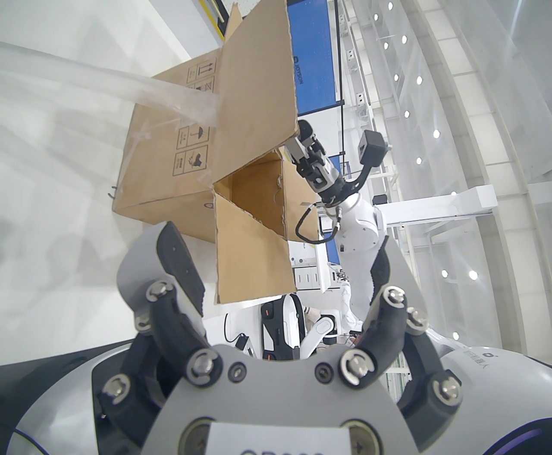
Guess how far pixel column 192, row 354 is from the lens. 6.3 centimeters
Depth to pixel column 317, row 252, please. 190.2 centimeters
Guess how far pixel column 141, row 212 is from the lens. 27.7 centimeters
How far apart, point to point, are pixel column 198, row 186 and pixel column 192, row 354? 20.1 centimeters
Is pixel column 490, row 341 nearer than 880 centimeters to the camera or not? yes
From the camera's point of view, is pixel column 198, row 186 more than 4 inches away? yes
